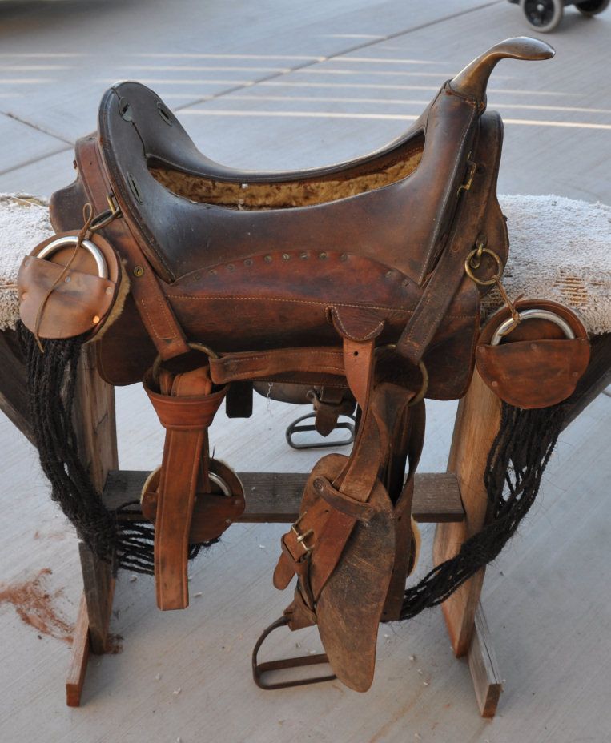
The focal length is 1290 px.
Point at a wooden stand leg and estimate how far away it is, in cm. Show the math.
Pixel: (98, 467)
Endpoints: (75, 704), (91, 349)
Apparent size = sqrt((91 - 75)^2 + (704 - 349)^2) = 355 px
Real size ≈ 54.7 cm
Distance from the camera = focal length * real size / apparent size = 1290 * 54.7 / 355 = 198.8 cm
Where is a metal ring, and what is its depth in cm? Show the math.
Pixel: (530, 316)
Endpoints: (496, 328), (564, 319)
Apparent size = sqrt((564 - 496)^2 + (328 - 319)^2) = 69 px
Real size ≈ 8.5 cm
Distance from the camera = focal length * real size / apparent size = 1290 * 8.5 / 69 = 158.9 cm
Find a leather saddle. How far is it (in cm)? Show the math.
Pixel: (283, 321)
Endpoints: (143, 86), (359, 686)
Apparent size = sqrt((359 - 143)^2 + (686 - 86)^2) = 638 px
Real size ≈ 79.1 cm
Distance from the camera = focal length * real size / apparent size = 1290 * 79.1 / 638 = 159.9 cm
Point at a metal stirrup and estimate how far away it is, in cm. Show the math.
Pixel: (285, 664)
Endpoints: (252, 653), (336, 677)
Apparent size = sqrt((336 - 252)^2 + (677 - 653)^2) = 87 px
Real size ≈ 13.7 cm
Distance from the camera = focal length * real size / apparent size = 1290 * 13.7 / 87 = 203.1 cm
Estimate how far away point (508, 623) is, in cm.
214.6
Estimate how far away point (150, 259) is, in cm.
157.9
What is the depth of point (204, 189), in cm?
176.9
